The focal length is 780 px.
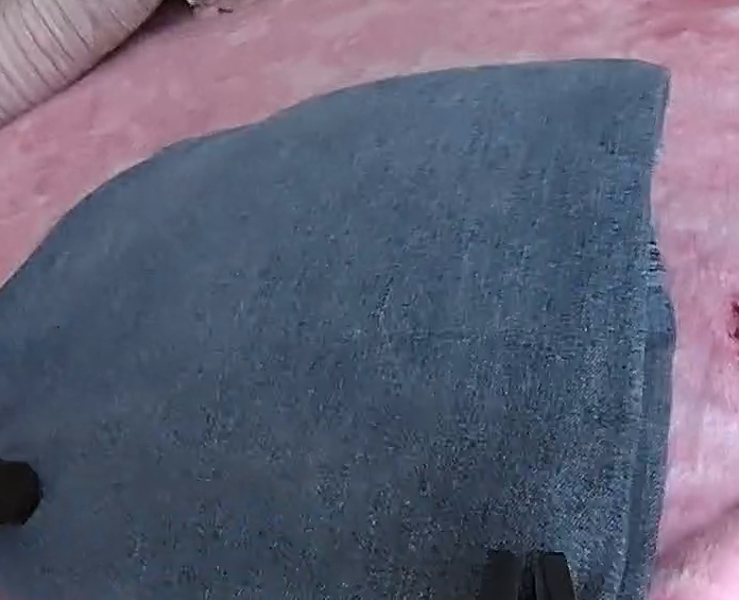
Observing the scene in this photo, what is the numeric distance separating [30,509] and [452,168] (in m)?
0.170

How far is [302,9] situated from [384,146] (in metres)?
0.566

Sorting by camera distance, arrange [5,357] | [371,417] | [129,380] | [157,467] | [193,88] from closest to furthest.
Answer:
[371,417] < [157,467] < [129,380] < [5,357] < [193,88]

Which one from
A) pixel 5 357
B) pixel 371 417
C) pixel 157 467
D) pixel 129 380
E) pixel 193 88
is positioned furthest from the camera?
pixel 193 88

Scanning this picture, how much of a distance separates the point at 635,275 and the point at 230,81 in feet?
1.751

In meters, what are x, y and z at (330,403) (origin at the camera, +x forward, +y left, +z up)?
(0.203, 0.010, -0.026)

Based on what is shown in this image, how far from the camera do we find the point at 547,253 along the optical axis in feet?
0.704

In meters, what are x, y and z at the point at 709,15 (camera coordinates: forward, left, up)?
(0.463, -0.213, 0.192)

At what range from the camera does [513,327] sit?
19.6 centimetres

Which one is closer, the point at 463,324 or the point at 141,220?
the point at 463,324

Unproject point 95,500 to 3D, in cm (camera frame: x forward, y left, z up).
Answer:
(21.7, 8.1, -5.5)

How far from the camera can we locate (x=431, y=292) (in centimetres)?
22.1

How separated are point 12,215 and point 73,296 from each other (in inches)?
14.67

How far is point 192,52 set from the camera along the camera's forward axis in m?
0.784

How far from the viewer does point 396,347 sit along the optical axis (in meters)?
0.207

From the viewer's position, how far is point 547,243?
0.713 ft

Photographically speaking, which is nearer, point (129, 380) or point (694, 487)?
point (694, 487)

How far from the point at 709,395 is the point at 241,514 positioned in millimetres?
144

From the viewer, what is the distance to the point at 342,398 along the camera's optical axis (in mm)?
202

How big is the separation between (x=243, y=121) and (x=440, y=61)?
149 millimetres

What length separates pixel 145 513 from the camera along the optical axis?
207 mm

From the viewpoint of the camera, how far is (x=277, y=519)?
17.7cm

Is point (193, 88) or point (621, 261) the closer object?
point (621, 261)
